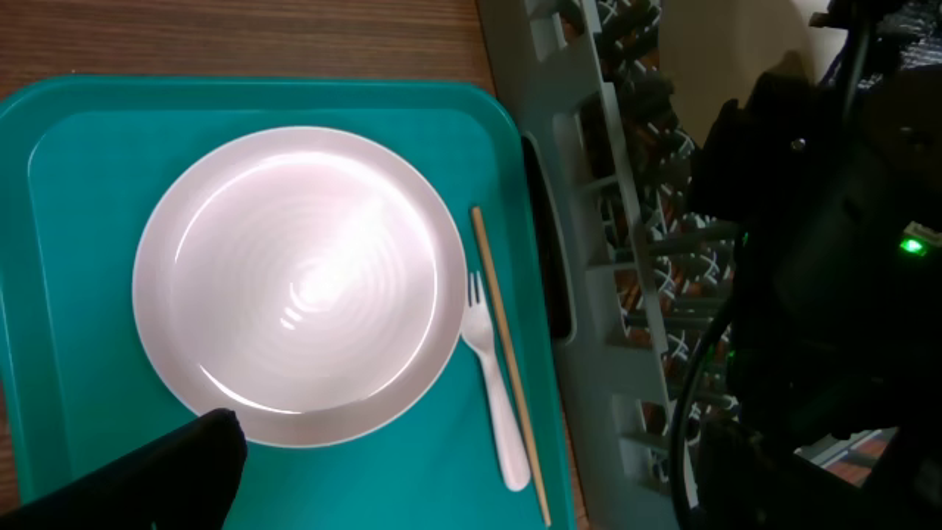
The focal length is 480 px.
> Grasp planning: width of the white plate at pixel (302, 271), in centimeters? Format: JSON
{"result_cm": 18.5}
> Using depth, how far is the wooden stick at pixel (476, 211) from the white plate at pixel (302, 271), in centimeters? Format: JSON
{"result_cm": 12.3}
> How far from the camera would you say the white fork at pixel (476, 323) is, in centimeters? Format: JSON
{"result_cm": 33.0}
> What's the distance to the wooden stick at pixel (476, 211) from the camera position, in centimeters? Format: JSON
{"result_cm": 33.8}
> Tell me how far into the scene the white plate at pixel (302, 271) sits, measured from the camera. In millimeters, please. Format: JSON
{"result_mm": 290}
